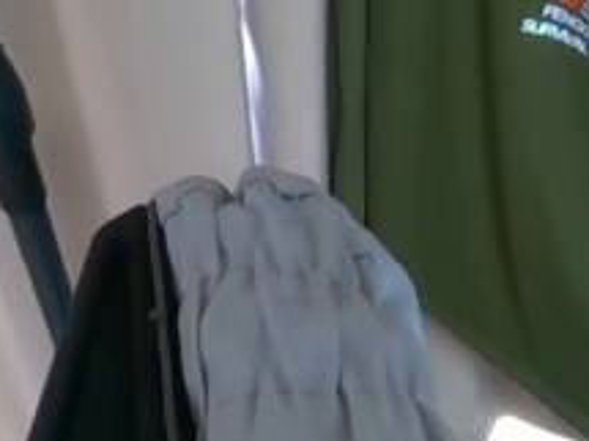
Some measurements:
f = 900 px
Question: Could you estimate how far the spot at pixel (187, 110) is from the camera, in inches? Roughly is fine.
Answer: 25 inches

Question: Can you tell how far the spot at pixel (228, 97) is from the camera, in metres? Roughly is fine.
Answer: 0.62 metres

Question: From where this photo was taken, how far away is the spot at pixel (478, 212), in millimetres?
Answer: 707 millimetres

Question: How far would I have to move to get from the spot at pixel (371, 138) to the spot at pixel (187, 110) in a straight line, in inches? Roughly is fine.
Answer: 6 inches

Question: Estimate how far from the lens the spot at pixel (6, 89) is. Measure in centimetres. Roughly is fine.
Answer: 43 centimetres

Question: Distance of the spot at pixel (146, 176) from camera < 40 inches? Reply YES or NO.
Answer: YES

